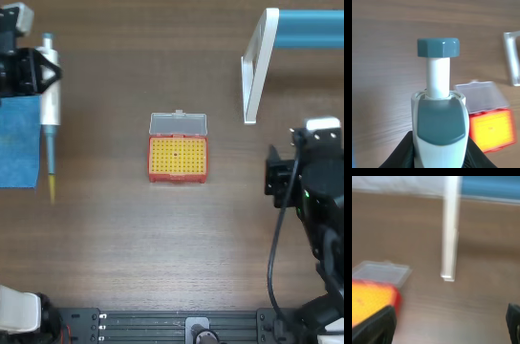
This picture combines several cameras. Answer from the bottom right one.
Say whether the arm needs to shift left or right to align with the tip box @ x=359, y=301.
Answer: For the tip box @ x=359, y=301, it's left.
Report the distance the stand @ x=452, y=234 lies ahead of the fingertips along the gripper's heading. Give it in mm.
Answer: 221 millimetres along the approach axis.
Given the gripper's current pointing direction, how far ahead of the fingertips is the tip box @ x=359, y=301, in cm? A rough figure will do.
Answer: The tip box @ x=359, y=301: 16 centimetres.
